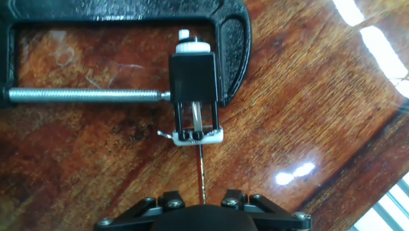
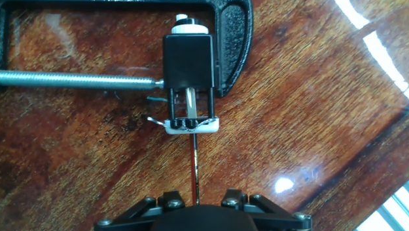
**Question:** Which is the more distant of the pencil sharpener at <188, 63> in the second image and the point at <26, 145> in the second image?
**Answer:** The point at <26, 145> in the second image.

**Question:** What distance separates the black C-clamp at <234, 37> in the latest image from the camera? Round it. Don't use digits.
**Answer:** Thirty-one centimetres.

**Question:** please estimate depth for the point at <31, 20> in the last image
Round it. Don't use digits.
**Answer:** Thirty-two centimetres.

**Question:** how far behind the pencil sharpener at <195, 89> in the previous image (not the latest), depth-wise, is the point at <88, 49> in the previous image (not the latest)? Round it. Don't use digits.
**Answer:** Eight centimetres.

